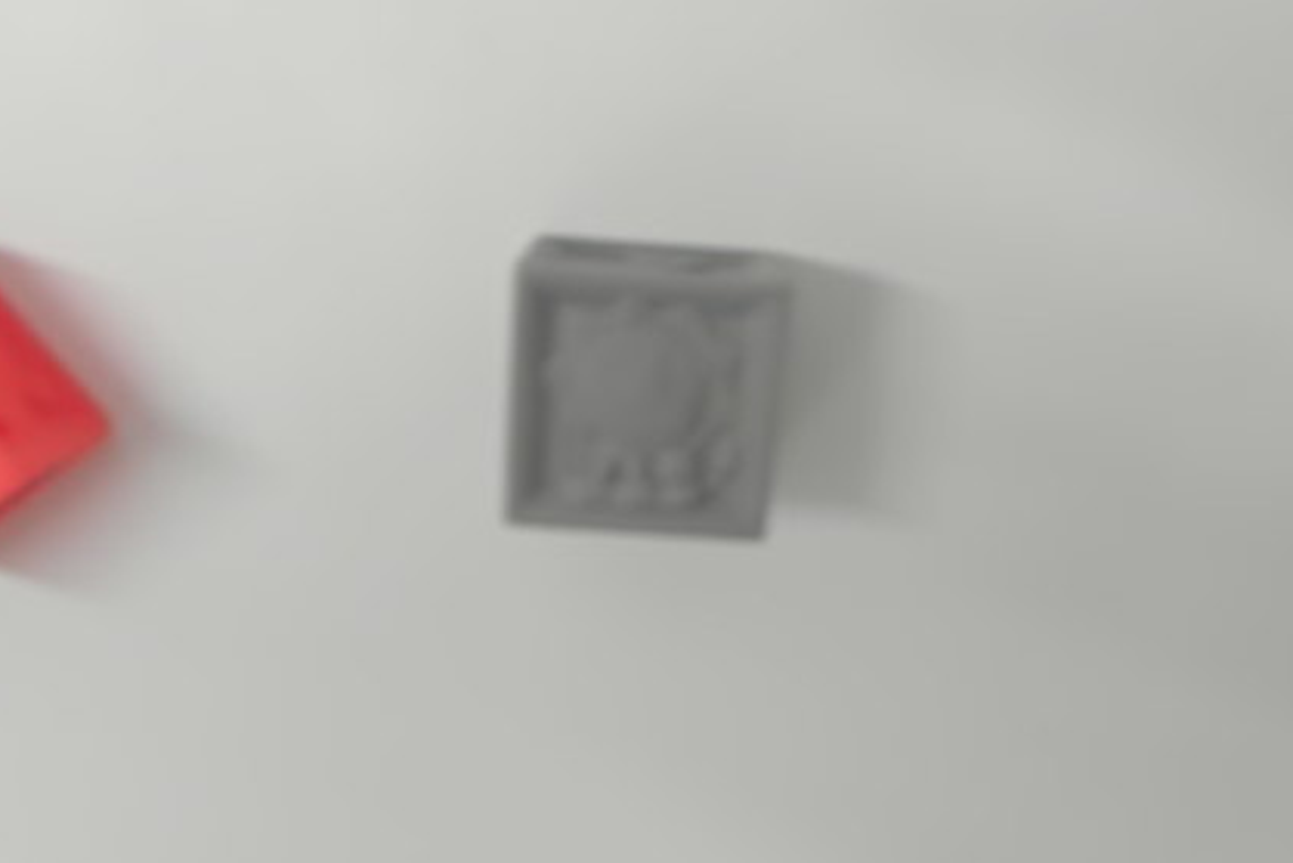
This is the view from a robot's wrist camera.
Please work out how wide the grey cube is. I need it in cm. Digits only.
5.2
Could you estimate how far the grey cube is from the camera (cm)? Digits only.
31.0
